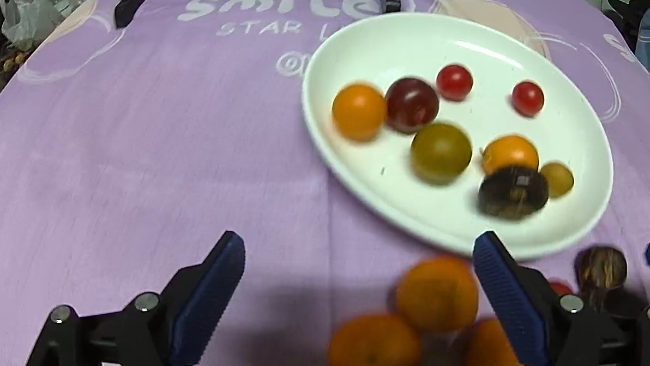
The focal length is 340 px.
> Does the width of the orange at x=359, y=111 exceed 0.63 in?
Yes.
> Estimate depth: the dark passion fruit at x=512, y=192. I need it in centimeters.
18.1 cm.
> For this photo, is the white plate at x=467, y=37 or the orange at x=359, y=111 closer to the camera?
The orange.
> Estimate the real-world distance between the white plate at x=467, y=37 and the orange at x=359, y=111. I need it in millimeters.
177 mm.
